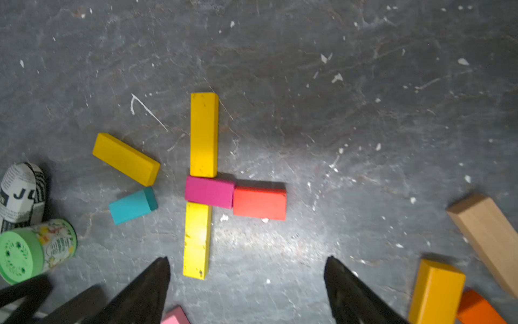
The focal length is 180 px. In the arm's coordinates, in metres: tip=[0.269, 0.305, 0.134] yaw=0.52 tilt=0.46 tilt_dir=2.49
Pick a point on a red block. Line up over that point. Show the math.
Red block: pixel (258, 203)
Where the gripper would land: (272, 207)
Error right in the image ≈ -0.016 m
Error up in the image ≈ 0.004 m
Image right, in the arm's axes = (cos(yaw), sin(yaw)) = (cos(0.52), sin(0.52)) = (0.868, 0.497)
Image up, in the arm's axes = (-sin(yaw), cos(yaw)) = (-0.497, 0.868)
Move = error right × image right + error up × image up = -0.016 × (0.868, 0.497) + 0.004 × (-0.497, 0.868) = (-0.016, -0.004) m
Target = tip + move = (0.269, 0.305) + (-0.016, -0.004) = (0.253, 0.301) m
Length of the move = √((-0.016)² + (-0.004)²) = 0.016 m
Lined up to begin with (within 0.02 m)? 0.016 < 0.02, so yes
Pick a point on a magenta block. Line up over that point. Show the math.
Magenta block: pixel (209, 191)
Where the gripper would land: (272, 207)
Error right in the image ≈ -0.073 m
Error up in the image ≈ 0.013 m
Image right, in the arm's axes = (cos(yaw), sin(yaw)) = (cos(0.52), sin(0.52)) = (0.868, 0.497)
Image up, in the arm's axes = (-sin(yaw), cos(yaw)) = (-0.497, 0.868)
Move = error right × image right + error up × image up = -0.073 × (0.868, 0.497) + 0.013 × (-0.497, 0.868) = (-0.070, -0.025) m
Target = tip + move = (0.269, 0.305) + (-0.070, -0.025) = (0.199, 0.280) m
Length of the move = √((-0.070)² + (-0.025)²) = 0.074 m
Lined up to begin with (within 0.02 m)? 0.074 ≥ 0.02, so no
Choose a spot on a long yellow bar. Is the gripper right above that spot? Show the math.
Long yellow bar: pixel (137, 165)
Where the gripper would land: (272, 207)
Error right in the image ≈ -0.172 m
Error up in the image ≈ 0.040 m
Image right, in the arm's axes = (cos(yaw), sin(yaw)) = (cos(0.52), sin(0.52)) = (0.868, 0.497)
Image up, in the arm's axes = (-sin(yaw), cos(yaw)) = (-0.497, 0.868)
Move = error right × image right + error up × image up = -0.172 × (0.868, 0.497) + 0.040 × (-0.497, 0.868) = (-0.169, -0.051) m
Target = tip + move = (0.269, 0.305) + (-0.169, -0.051) = (0.100, 0.254) m
Length of the move = √((-0.169)² + (-0.051)²) = 0.177 m
Lined up (within 0.02 m)? 0.177 ≥ 0.02, so no
